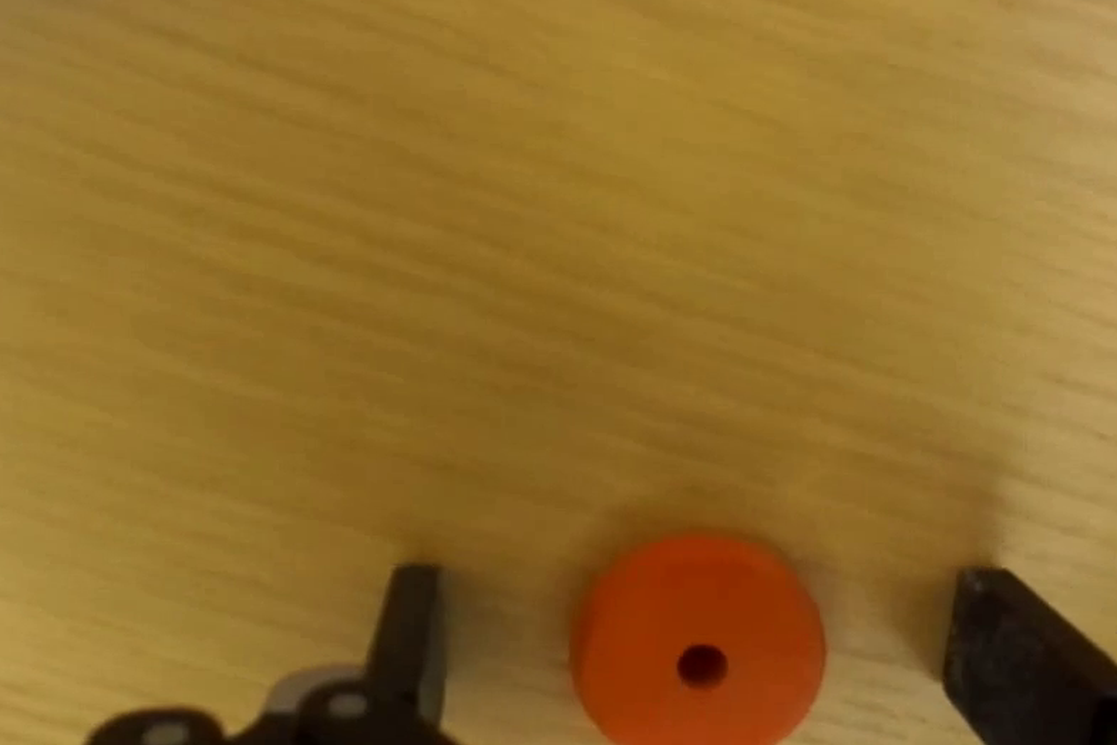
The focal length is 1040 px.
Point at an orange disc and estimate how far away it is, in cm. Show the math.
Pixel: (700, 624)
Opposite edges: (574, 676), (821, 627)
Size in pixels = sqrt((821 - 574)^2 + (676 - 627)^2) = 252 px
Physical size ≈ 3.7 cm
Distance from the camera = focal length * physical size / size in pixels = 1040 * 3.7 / 252 = 15.3 cm
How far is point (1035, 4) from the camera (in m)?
0.136
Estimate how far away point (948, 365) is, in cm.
15.0
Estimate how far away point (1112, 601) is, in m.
0.162
